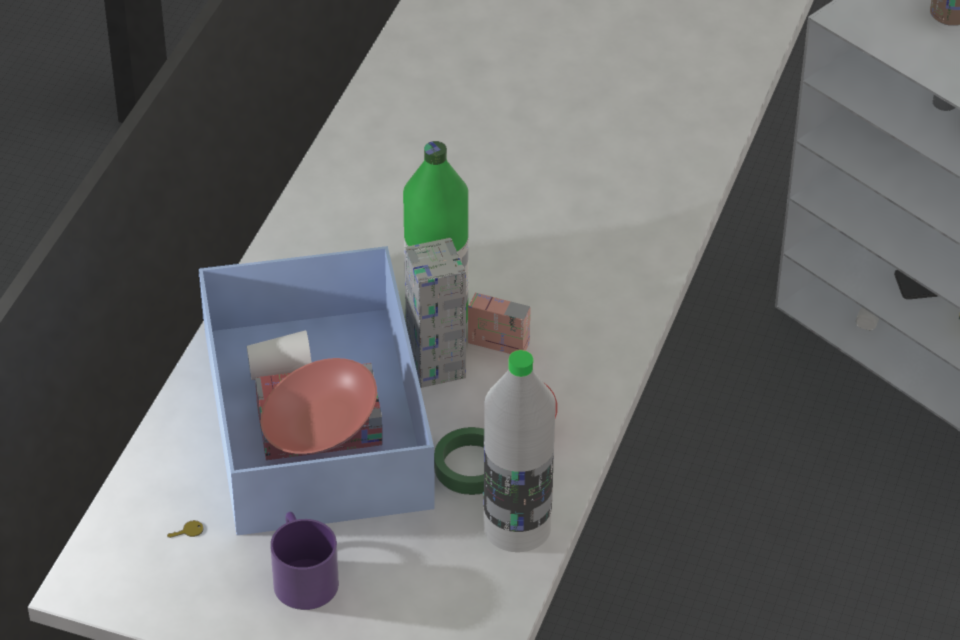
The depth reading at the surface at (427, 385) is 3.67 m.
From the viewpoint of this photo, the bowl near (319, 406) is 3.53 m away.
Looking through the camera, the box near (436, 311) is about 3.57 m away.
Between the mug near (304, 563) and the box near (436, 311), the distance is 0.39 m.
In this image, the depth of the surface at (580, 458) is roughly 3.58 m.
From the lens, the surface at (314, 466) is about 3.41 m away.
